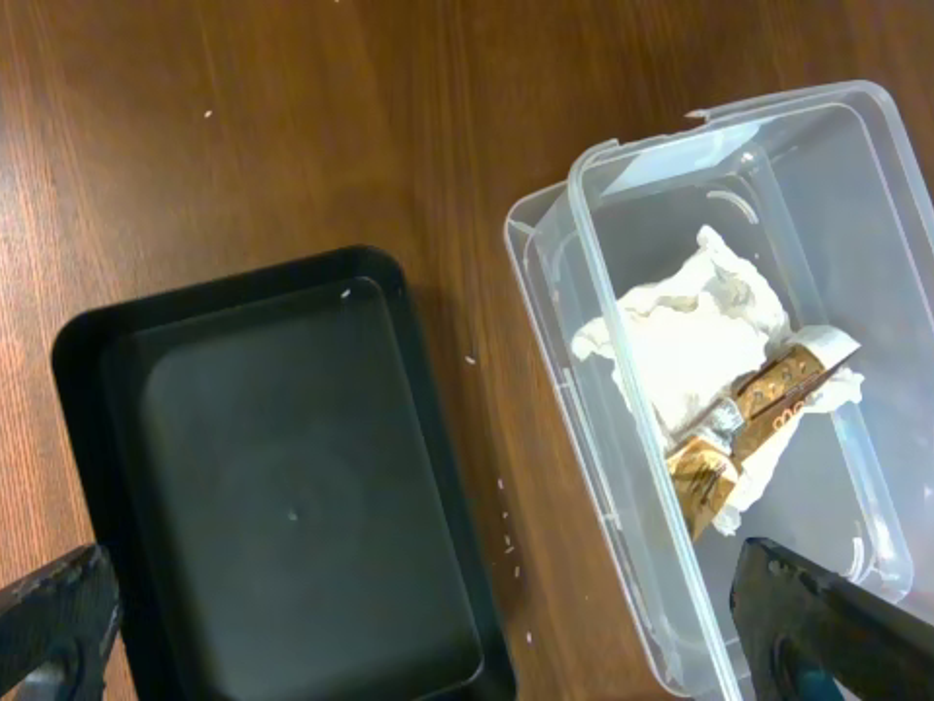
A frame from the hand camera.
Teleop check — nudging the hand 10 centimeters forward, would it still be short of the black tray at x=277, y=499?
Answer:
Yes.
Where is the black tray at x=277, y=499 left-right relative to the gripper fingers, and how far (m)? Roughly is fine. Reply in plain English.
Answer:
The off-center distance of the black tray at x=277, y=499 from the gripper centerline is 0.09 meters left.
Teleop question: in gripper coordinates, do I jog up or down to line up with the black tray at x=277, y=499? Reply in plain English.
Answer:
For pointing at the black tray at x=277, y=499, the required vertical shift in the gripper's frame is down.
